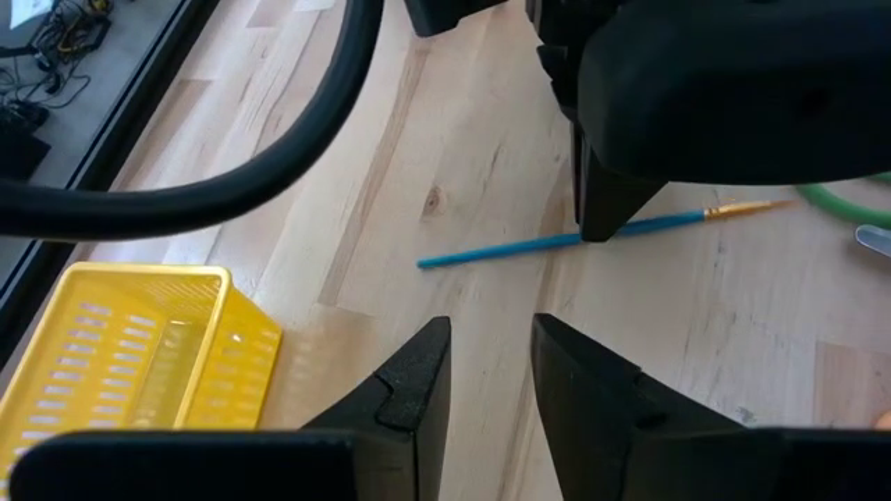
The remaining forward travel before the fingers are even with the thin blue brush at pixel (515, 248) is 10.9 centimetres.
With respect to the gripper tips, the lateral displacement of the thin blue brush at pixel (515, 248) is 2.1 centimetres to the right.
